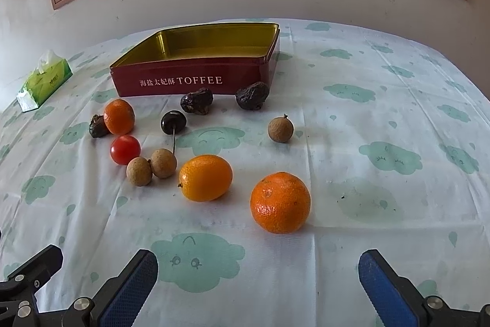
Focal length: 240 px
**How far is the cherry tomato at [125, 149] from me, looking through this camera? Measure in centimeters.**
20.3 centimeters

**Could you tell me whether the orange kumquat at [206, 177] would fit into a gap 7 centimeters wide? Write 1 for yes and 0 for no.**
1

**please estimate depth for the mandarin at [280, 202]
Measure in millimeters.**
148 millimeters

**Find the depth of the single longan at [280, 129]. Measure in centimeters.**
21.5 centimeters

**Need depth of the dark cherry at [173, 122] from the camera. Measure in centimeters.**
23.2 centimeters

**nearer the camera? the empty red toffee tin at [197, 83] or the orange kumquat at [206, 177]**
the orange kumquat

